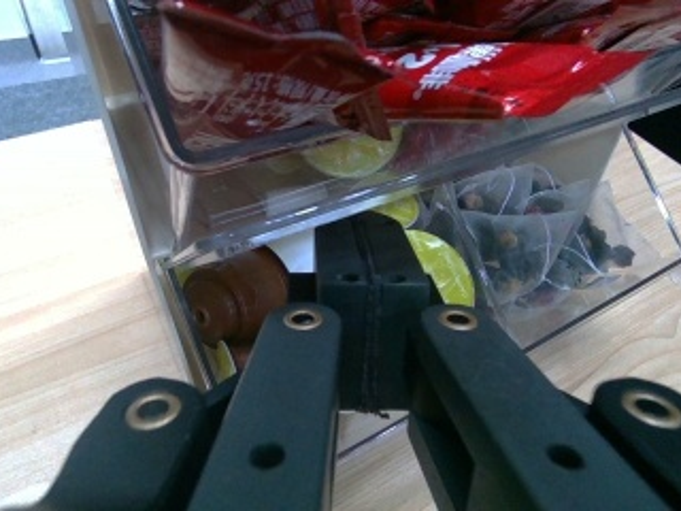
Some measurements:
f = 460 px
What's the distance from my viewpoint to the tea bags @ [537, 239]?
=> 266 millimeters
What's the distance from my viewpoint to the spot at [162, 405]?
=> 62 millimeters
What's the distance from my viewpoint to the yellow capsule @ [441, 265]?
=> 207 millimeters
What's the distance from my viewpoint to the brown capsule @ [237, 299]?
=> 191 millimeters
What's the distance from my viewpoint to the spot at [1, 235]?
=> 294 millimeters
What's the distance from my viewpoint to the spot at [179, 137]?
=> 75 millimeters
